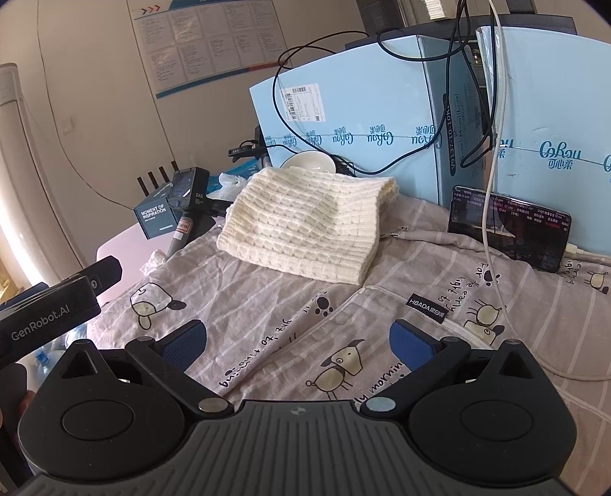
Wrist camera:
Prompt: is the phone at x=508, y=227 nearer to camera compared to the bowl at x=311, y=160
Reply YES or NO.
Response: YES

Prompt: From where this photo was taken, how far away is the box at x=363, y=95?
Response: 36.2 cm

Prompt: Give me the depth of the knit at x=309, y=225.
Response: 38.1 cm

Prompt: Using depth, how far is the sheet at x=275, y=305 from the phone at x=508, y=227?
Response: 28.5 cm

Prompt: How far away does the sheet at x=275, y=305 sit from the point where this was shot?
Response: 31.1 cm

